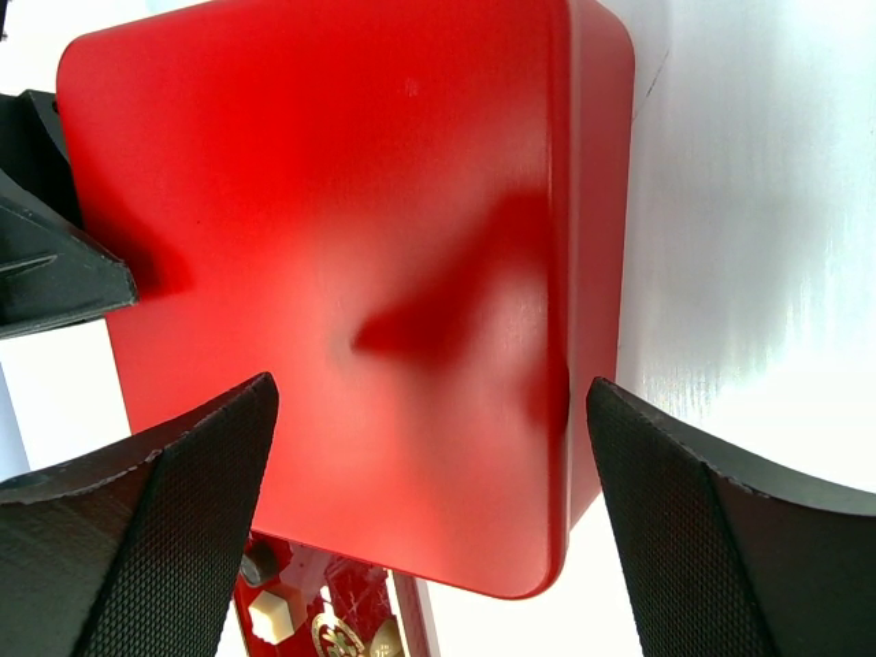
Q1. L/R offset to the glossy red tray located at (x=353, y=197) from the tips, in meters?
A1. left by 0.021 meters

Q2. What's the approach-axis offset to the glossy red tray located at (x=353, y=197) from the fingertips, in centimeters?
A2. 4.0 centimeters

